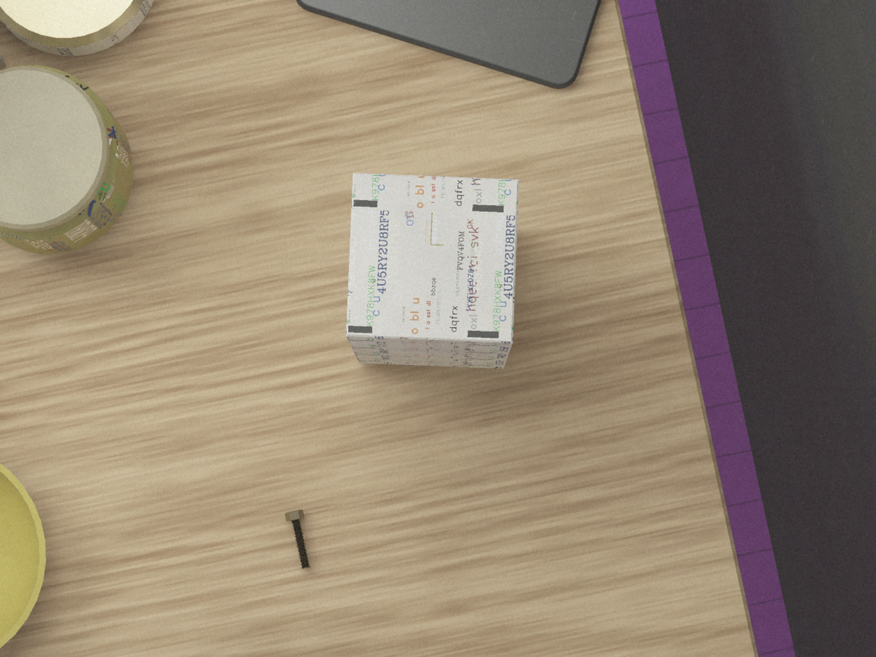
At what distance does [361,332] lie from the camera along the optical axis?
1327mm

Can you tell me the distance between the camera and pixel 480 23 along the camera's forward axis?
60.43 inches

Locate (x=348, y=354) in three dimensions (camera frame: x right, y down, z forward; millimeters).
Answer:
(-43, 13, 1533)

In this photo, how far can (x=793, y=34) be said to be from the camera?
1.54 m

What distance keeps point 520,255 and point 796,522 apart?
1.623 feet

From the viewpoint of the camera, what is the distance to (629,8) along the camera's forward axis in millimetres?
2172

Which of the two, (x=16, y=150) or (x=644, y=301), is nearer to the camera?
(x=16, y=150)

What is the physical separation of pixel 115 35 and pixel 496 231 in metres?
0.28

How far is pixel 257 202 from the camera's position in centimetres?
153.8

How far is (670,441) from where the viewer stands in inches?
60.23

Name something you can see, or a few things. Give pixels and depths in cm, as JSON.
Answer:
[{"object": "bolt", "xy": [298, 535], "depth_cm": 152.1}]

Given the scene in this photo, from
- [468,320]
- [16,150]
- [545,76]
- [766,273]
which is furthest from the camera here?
[766,273]

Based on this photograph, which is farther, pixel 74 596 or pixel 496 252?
pixel 74 596

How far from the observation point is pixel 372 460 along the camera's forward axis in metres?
1.53

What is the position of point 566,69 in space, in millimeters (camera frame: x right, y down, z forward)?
(62, -125, 1533)

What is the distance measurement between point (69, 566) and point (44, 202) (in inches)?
7.59

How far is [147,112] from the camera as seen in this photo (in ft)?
5.05
